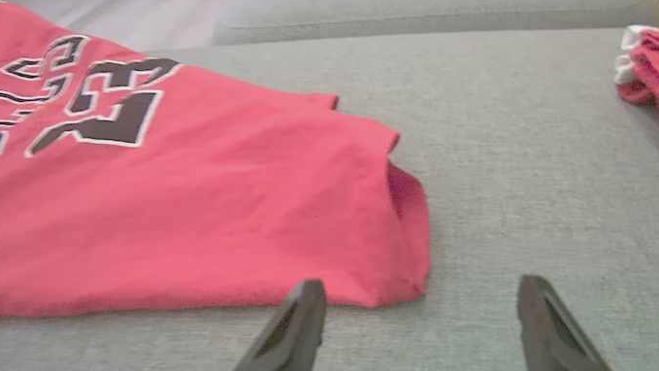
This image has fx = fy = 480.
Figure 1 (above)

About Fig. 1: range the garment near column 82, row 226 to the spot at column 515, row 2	19.3 in
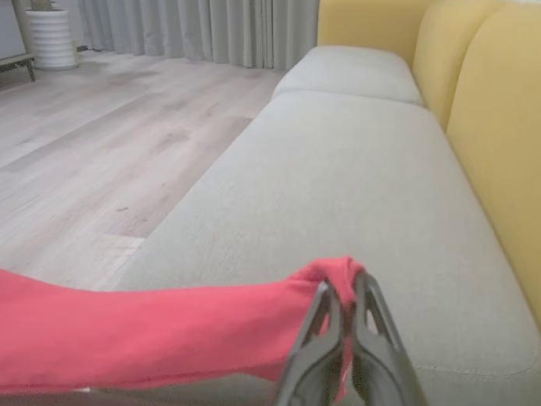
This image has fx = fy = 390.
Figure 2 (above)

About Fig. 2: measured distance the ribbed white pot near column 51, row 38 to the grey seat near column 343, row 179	116.1 in
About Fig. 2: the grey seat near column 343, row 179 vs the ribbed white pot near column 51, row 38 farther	the ribbed white pot
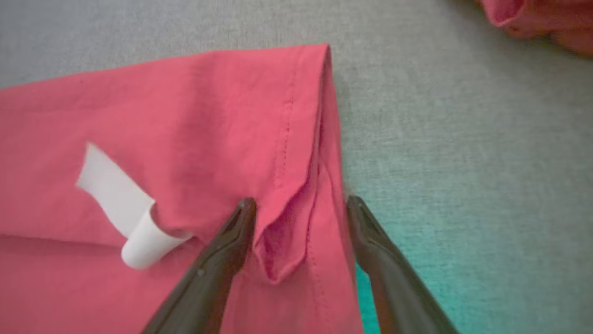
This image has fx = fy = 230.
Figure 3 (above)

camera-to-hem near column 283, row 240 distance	3.7 in
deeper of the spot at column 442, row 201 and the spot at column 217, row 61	the spot at column 217, row 61
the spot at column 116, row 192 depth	3.8 in
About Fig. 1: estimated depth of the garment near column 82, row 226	9.0 in
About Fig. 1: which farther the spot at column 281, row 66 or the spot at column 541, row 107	the spot at column 281, row 66
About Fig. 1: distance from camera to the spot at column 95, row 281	8.1 in
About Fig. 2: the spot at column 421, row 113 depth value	46.0 in
